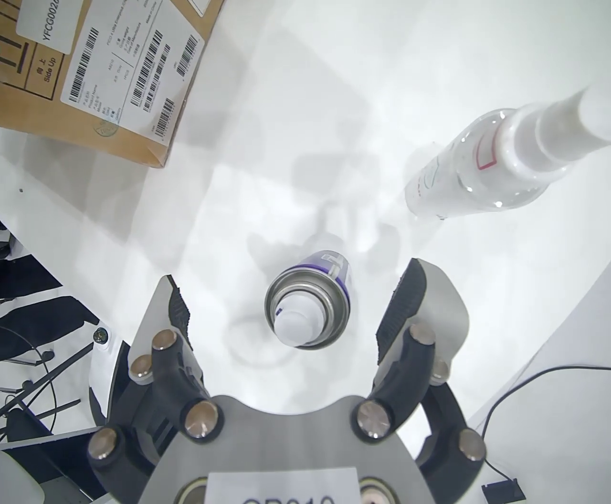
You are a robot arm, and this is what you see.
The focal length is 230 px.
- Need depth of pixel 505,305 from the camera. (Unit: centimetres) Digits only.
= 16.7
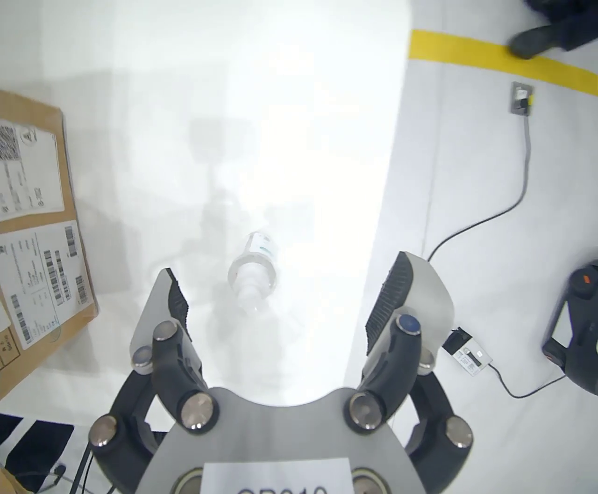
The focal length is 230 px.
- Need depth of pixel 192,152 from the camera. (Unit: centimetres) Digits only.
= 22.8
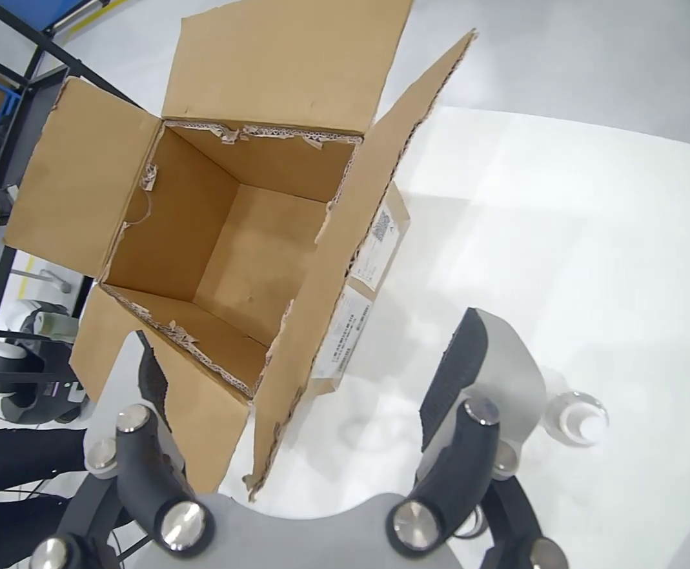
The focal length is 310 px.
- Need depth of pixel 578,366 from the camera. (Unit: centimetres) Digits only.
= 29.3
